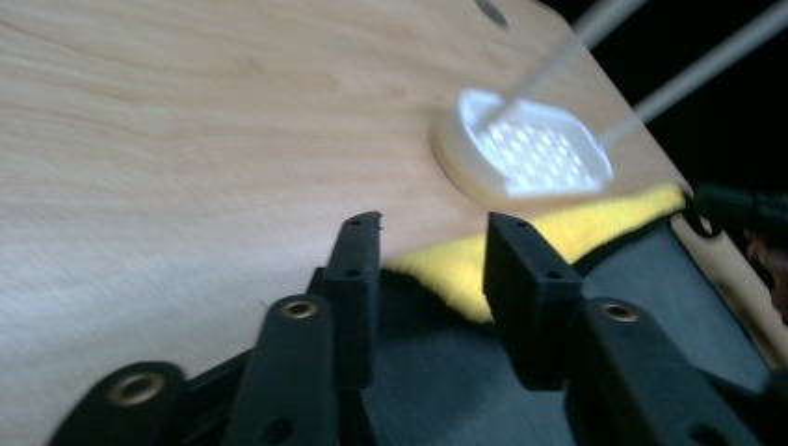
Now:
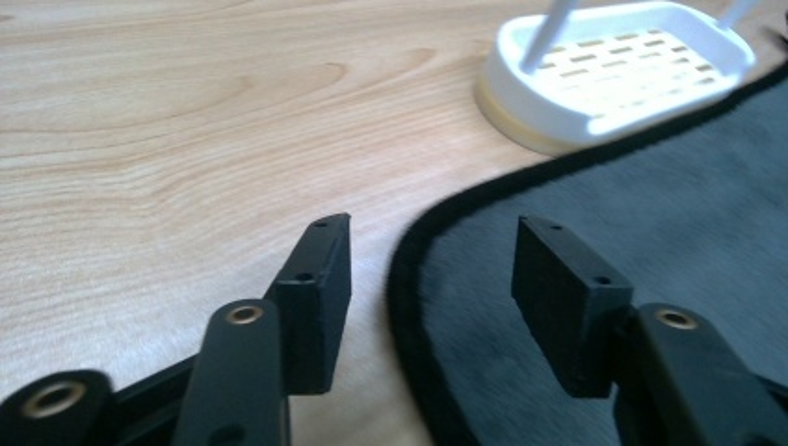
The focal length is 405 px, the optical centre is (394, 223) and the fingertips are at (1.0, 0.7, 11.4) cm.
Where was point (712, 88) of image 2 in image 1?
[583, 186]
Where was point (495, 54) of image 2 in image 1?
[456, 113]
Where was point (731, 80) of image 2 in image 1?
[595, 184]
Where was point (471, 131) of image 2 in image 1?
[422, 162]
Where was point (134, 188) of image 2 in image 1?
[149, 126]
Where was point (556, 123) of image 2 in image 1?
[486, 178]
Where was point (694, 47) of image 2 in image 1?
[578, 152]
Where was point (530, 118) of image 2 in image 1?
[470, 168]
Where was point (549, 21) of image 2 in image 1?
[501, 104]
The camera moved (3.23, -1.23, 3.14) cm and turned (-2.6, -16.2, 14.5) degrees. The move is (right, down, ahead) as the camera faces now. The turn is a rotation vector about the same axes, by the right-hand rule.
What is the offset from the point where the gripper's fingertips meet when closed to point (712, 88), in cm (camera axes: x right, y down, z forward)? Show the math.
Match in image 1: (583, 186)
Lens distortion: small, but there's too little parallax to triangulate reliably
Depth ≈ 20.9 cm
Right of the camera ≈ 16.6 cm
Down from the camera ≈ -7.1 cm
Offset = (right, down, depth) − fingertips = (16.6, -7.1, 20.9) − (1.0, 0.7, 11.4) = (15.6, -7.8, 9.5) cm
Between the fingers? no
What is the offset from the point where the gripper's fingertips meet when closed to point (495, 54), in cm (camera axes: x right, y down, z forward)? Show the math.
Match in image 1: (456, 113)
Lens distortion: small
Corrected for the turn = (456, 113) rotated by (2.6, 16.2, -14.5) degrees = (546, 55)
Disparity in x = 546 − 495 = 51 px
Pixels from centre = 546 − 394 = 152 px
Depth = (focal length × move right − pixels from centre × move ahead) / disparity = (405 × 3.23 − 152 × 3.14) / 51 = (1308.15 − 477.28) / 51 = 830.87 / 51 = 16.3 cm
Right of the camera = (x − centre x) × depth / focal length = (495 − 394) × 16.3 / 405 = 4.1 cm
Down from the camera = (y − centre y) × depth / focal length = (54 − 223) × 16.3 / 405 = -6.8 cm
Offset = (right, down, depth) − fingertips = (4.1, -6.8, 16.3) − (1.0, 0.7, 11.4) = (3.1, -7.5, 4.9) cm
Between the fingers? no
